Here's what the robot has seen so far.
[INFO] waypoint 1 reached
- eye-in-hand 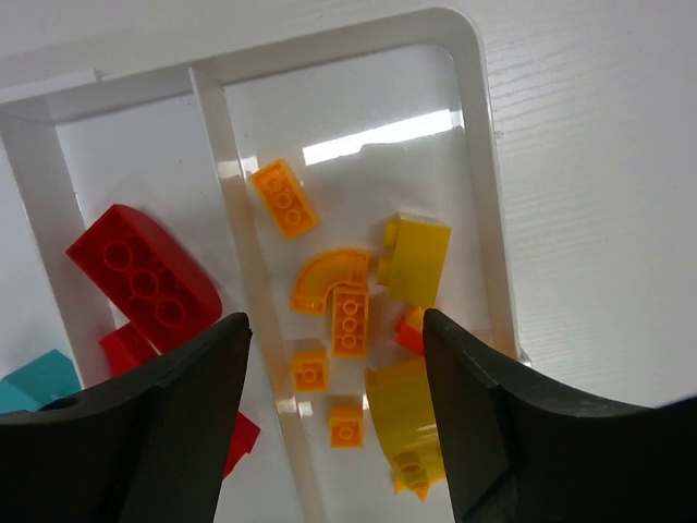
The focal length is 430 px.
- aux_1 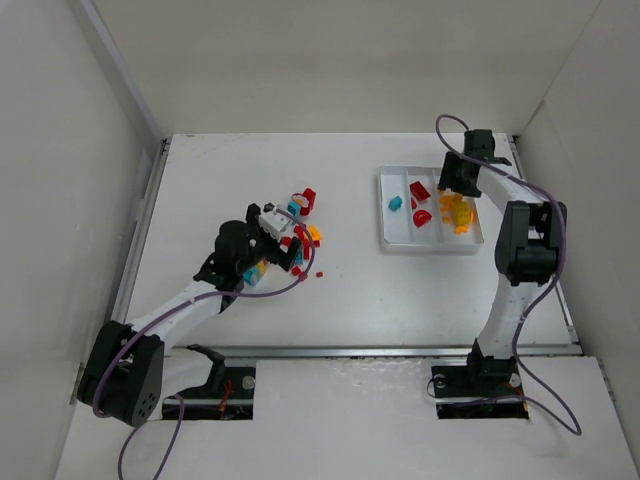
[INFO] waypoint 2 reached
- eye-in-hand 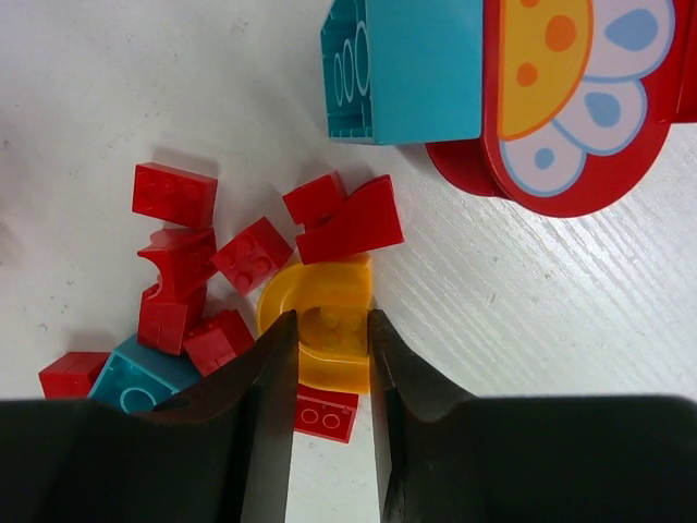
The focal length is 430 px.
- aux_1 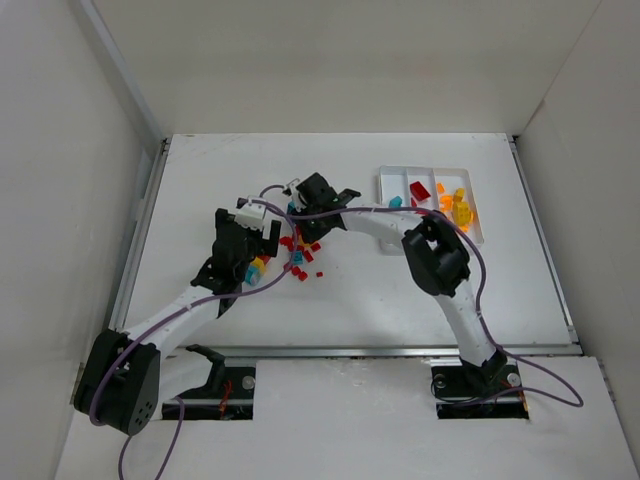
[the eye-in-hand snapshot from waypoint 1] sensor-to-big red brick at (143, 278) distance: 184 millimetres
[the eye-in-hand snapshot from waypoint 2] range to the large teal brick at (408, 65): 69 millimetres
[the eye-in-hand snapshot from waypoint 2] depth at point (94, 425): 34 millimetres
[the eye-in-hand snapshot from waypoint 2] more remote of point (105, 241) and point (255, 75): point (105, 241)
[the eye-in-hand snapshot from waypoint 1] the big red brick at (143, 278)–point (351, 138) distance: 108 millimetres
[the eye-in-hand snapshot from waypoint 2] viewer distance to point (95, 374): 156 millimetres
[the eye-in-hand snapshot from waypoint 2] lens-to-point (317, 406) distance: 157 millimetres
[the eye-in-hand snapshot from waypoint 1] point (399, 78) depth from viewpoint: 181 millimetres
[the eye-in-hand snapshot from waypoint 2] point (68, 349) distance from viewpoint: 168 millimetres
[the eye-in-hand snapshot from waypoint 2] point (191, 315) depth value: 145 millimetres
